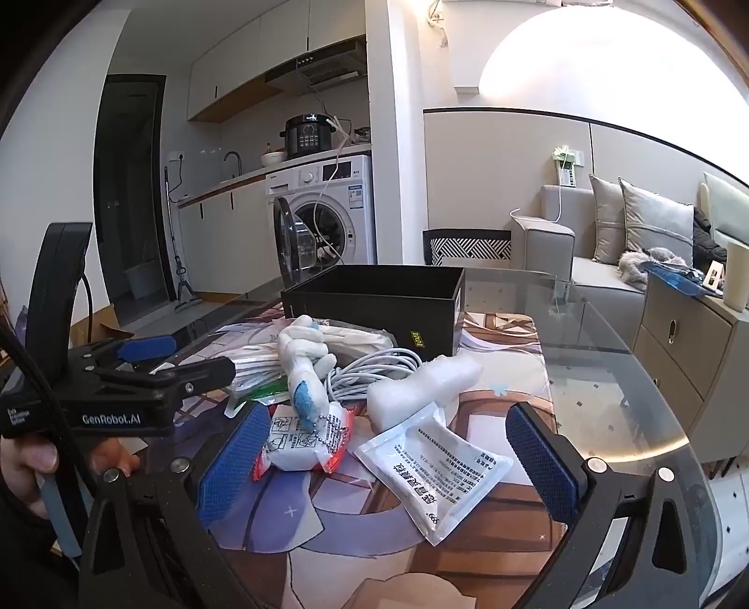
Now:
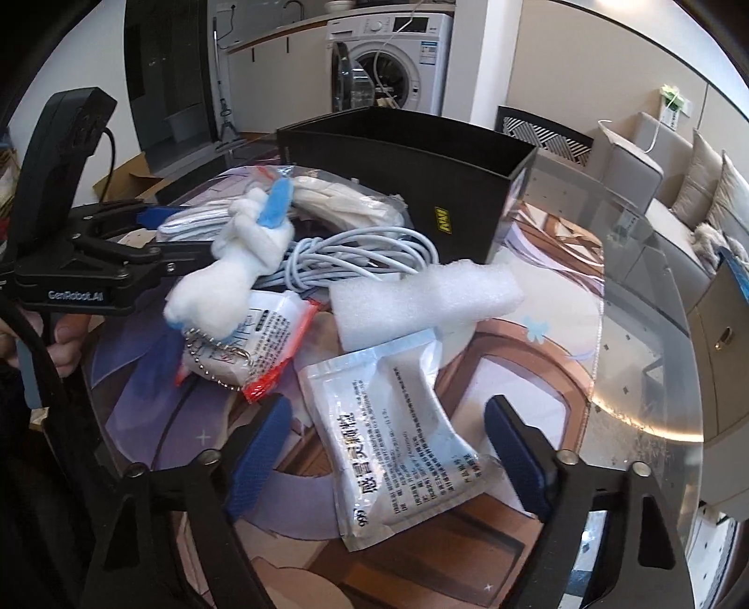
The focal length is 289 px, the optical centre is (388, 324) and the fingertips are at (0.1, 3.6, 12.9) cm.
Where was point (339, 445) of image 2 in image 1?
[401, 481]
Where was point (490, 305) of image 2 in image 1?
[464, 377]
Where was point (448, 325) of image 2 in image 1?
[442, 399]
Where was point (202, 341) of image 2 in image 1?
[282, 438]
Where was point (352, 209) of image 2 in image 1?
[363, 341]
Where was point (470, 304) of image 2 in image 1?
[452, 378]
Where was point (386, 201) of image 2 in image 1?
[381, 333]
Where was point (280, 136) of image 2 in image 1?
[283, 297]
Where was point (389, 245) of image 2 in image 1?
[391, 361]
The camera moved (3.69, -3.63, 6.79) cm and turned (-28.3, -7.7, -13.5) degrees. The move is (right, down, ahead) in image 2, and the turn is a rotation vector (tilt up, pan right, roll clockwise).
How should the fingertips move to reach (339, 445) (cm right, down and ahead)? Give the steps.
Same point in image 1: (401, 481)
Lens distortion: too large to triangulate
Depth by eye ≈ 10.8 cm
Right of the camera ≈ -2.0 cm
Down from the camera ≈ 4.9 cm
From the fingertips = (right, down, depth) - fingertips = (-2.0, 4.9, 10.8) - (0.1, 3.6, 12.9) = (-2.1, 1.3, -2.1) cm
Would the fingertips close on that exact spot? maybe
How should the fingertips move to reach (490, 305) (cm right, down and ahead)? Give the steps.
Same point in image 1: (464, 377)
Lens distortion: too large to triangulate
Depth by eye ≈ 12.4 cm
Right of the camera ≈ 4.6 cm
Down from the camera ≈ -0.9 cm
From the fingertips = (right, down, depth) - fingertips = (4.6, -0.9, 12.4) - (0.1, 3.6, 12.9) = (4.5, -4.5, -0.5) cm
Would the fingertips close on that exact spot? no
